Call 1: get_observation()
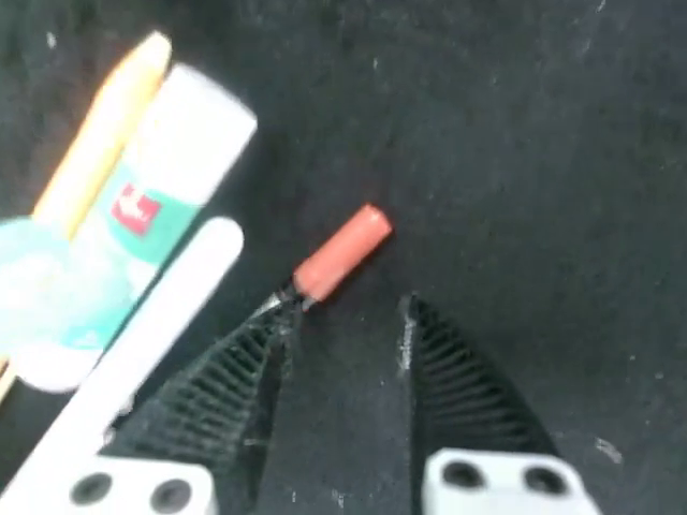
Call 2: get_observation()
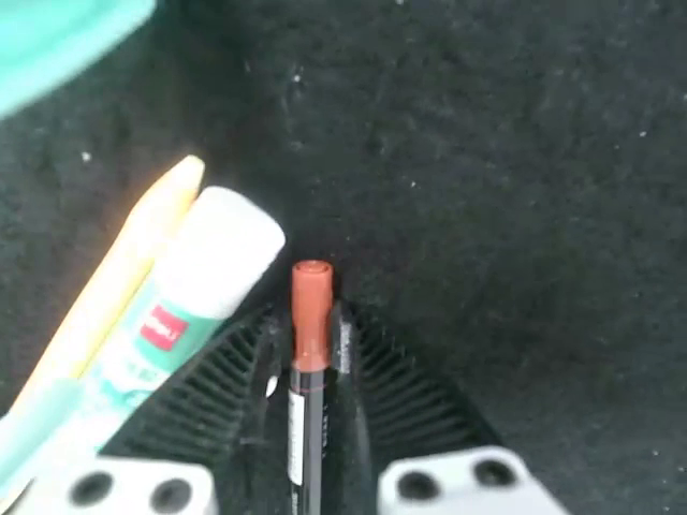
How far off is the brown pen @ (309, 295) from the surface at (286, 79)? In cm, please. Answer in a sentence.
The direct distance between the surface at (286, 79) and the brown pen @ (309, 295) works out to 4.9 cm.
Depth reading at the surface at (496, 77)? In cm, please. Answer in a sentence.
The estimated depth of the surface at (496, 77) from the camera is 10.0 cm.
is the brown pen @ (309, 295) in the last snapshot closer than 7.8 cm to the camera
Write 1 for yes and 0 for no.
0
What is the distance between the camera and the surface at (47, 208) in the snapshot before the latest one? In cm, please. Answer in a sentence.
The depth of the surface at (47, 208) in the snapshot before the latest one is 11.3 cm.
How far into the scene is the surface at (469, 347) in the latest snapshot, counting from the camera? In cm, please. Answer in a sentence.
The camera depth at the surface at (469, 347) in the latest snapshot is 12.3 cm.
